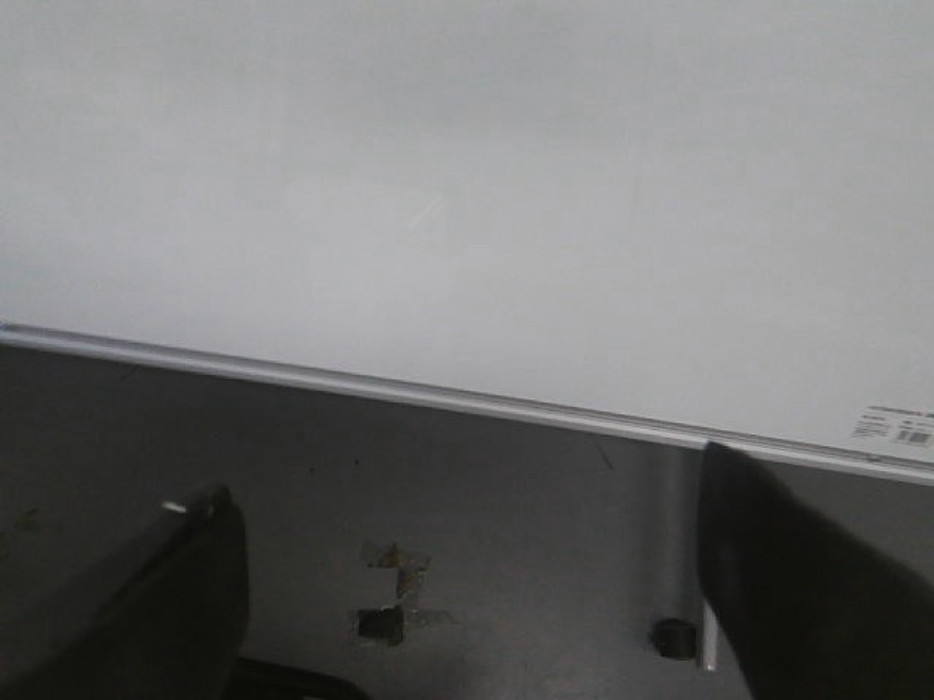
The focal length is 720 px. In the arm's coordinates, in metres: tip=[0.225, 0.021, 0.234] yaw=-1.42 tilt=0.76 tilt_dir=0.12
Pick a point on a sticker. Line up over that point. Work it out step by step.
Sticker: at (893, 426)
Spot straight below the gripper: (459, 625)
Offset right in the image ≈ 0.241 m
Offset up in the image ≈ 0.090 m
Image right, in the arm's axes = (cos(yaw), sin(yaw)) = (cos(-1.42), sin(-1.42)) = (0.150, -0.989)
Image up, in the arm's axes = (-sin(yaw), cos(yaw)) = (0.989, 0.150)
Move = offset right · image right + offset up · image up = 0.241 · (0.150, -0.989) + 0.090 · (0.989, 0.150) = (0.125, -0.225) m
Goal = tip + move = (0.225, 0.021) + (0.125, -0.225) = (0.350, -0.204) m
Length of the move = √(0.125² + (-0.225)²) = 0.257 m
Lined up already (within 0.02 m)? 0.257 ≥ 0.02, so no
